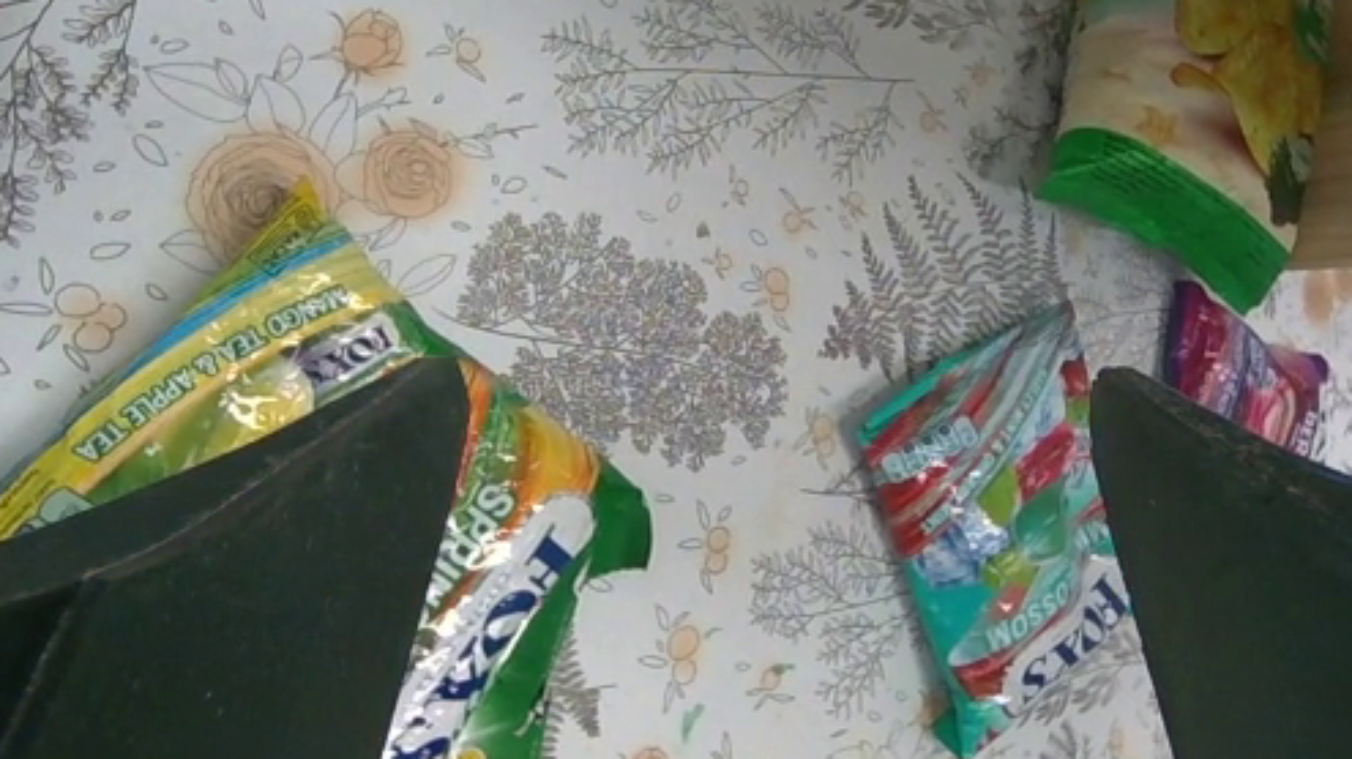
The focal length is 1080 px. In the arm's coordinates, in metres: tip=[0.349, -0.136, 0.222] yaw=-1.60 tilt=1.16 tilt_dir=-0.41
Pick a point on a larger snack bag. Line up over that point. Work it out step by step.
Larger snack bag: at (1192, 110)
Going straight down, the gripper lands at: (322, 394)
Error right in the picture ≈ 0.328 m
Error up in the picture ≈ 0.125 m
Picture right, in the arm's axes = (cos(yaw), sin(yaw)) = (cos(-1.60), sin(-1.60)) = (-0.029, -1.000)
Picture up, in the arm's axes = (-sin(yaw), cos(yaw)) = (1.000, -0.029)
Move = error right · picture right + error up · picture up = 0.328 · (-0.029, -1.000) + 0.125 · (1.000, -0.029) = (0.115, -0.332) m
Goal = tip + move = (0.349, -0.136) + (0.115, -0.332) = (0.464, -0.468) m
Length of the move = √(0.115² + (-0.332)²) = 0.351 m
Lined up before moving (within 0.02 m)? 0.351 ≥ 0.02, so no
